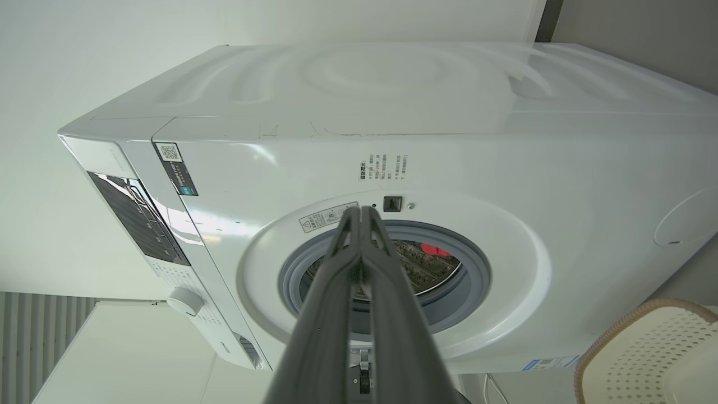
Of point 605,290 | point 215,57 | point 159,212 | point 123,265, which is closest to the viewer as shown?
point 159,212

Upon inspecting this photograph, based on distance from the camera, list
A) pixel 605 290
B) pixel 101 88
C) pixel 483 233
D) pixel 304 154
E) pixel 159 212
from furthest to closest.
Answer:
pixel 101 88 > pixel 605 290 > pixel 483 233 > pixel 159 212 > pixel 304 154

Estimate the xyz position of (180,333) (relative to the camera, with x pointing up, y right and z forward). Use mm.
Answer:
(-623, -819, 1261)

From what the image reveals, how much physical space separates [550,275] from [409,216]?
234 millimetres

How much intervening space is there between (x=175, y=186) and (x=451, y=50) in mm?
577

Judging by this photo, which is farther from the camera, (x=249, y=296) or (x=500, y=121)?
(x=249, y=296)

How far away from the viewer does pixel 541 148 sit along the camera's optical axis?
267 millimetres

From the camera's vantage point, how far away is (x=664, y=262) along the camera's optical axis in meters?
0.383

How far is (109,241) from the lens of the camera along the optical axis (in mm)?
1128

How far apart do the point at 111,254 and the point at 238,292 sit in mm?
1166

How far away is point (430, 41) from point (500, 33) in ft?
0.621

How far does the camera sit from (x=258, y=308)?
1.599ft

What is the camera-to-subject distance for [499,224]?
0.355m

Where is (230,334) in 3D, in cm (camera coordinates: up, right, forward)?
(-26.0, -24.4, 52.6)

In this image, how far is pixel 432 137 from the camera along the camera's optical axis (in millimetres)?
261

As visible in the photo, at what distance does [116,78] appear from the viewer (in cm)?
75.9

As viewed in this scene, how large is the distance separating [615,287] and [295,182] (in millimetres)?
515

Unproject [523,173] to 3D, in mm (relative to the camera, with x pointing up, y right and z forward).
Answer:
(27, 173, 284)

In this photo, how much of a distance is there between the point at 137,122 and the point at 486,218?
418mm

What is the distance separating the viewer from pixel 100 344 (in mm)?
1213

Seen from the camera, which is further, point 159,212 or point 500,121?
point 159,212

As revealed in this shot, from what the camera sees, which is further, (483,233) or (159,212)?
(483,233)

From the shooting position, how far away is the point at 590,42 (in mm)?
603
